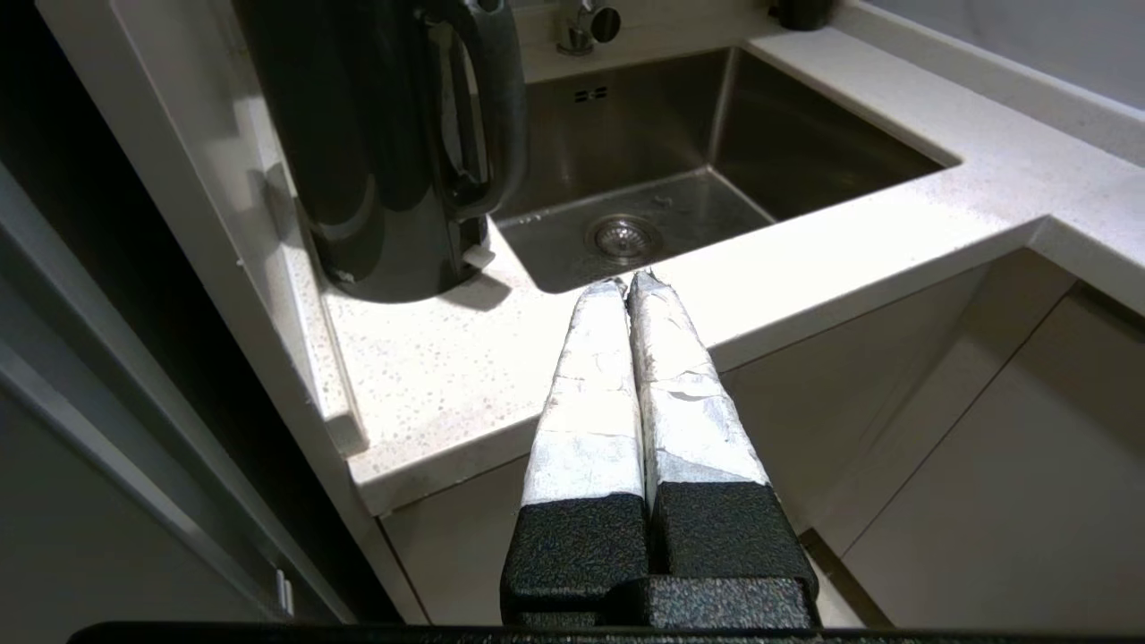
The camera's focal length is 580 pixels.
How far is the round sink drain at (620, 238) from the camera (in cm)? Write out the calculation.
True span: about 11.2 cm
Endpoints: (586, 238), (660, 238)
Span in the image = 660 - 586 = 74 px
Depth = focal length * true span / span in the image = 580 * 11.2 / 74 = 87.8 cm
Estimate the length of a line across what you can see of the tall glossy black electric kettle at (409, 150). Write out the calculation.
True span: about 15.9 cm
Endpoints: (284, 150), (526, 150)
Span in the image = 526 - 284 = 242 px
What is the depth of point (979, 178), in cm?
60.8
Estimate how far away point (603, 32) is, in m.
0.750
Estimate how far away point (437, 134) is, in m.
0.372
